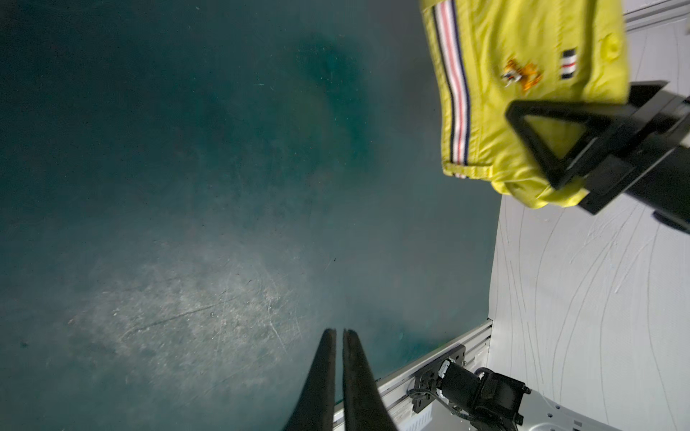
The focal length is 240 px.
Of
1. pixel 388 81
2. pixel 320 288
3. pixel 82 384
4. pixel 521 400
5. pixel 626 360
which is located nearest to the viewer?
pixel 82 384

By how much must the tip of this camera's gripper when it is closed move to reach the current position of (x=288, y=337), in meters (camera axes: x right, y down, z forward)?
(-0.056, 0.072, 0.152)

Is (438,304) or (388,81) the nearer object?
(388,81)

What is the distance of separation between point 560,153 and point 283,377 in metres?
0.322

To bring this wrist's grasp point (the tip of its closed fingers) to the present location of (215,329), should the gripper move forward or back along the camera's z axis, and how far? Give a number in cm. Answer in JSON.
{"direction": "forward", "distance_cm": 10.5}

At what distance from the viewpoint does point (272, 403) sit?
0.795 ft

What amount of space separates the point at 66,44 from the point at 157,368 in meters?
0.201

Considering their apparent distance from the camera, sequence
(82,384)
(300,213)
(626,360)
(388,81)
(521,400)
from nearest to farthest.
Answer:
(82,384) < (300,213) < (388,81) < (521,400) < (626,360)

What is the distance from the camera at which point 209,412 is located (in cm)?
20.4

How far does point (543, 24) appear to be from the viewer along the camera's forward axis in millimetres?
193

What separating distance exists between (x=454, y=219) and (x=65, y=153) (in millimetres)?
511

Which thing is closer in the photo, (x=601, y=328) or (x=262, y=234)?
(x=262, y=234)

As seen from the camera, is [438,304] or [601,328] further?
[601,328]

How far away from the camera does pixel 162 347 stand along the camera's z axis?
177 mm

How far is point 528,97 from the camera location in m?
0.211

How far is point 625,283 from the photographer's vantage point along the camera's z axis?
53.4 centimetres

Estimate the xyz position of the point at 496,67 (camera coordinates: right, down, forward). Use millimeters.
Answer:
(141, -122, 220)

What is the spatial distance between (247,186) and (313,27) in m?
0.159

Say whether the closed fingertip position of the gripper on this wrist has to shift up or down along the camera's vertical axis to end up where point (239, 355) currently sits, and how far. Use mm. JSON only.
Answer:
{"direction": "down", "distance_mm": 72}

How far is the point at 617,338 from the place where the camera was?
0.534 meters

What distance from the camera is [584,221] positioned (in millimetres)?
586

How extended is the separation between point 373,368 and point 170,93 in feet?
1.240

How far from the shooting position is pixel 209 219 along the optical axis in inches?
7.45

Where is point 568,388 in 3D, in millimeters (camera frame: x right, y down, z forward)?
(549, 406, 585)

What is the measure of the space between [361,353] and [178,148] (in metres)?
0.176

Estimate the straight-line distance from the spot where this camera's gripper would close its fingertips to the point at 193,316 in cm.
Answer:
15.2

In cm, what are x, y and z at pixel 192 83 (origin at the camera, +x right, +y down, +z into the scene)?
(-10.8, -8.5, 17.3)
